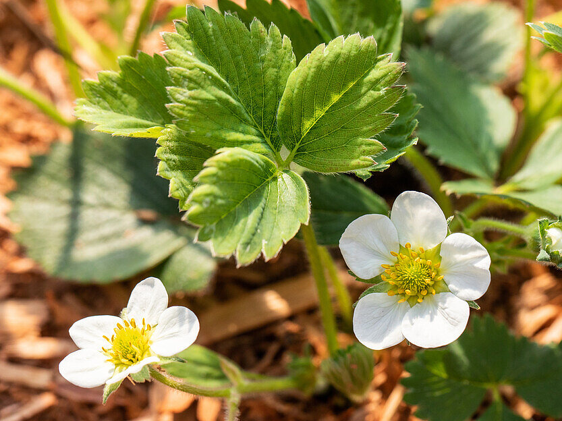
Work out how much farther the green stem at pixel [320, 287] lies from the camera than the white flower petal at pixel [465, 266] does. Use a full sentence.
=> Compared with the white flower petal at pixel [465, 266], the green stem at pixel [320, 287] is farther from the lens by 0.9 inches.
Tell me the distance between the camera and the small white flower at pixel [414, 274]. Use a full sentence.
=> The range from the camera to the small white flower at pixel [414, 274] is 5.8 inches.
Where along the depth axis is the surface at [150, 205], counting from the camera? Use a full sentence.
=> Seen from the camera, the surface at [150, 205] lies at a depth of 7.9 inches.
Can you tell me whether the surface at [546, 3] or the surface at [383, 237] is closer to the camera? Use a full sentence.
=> Weighing the surface at [546, 3] against the surface at [383, 237] for camera distance, the nearer is the surface at [383, 237].
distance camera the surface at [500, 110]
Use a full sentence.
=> The surface at [500, 110] sits 8.2 inches from the camera.
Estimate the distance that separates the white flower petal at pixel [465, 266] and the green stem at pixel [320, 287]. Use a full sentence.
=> The distance of the white flower petal at pixel [465, 266] from the green stem at pixel [320, 287] is about 1.4 inches.
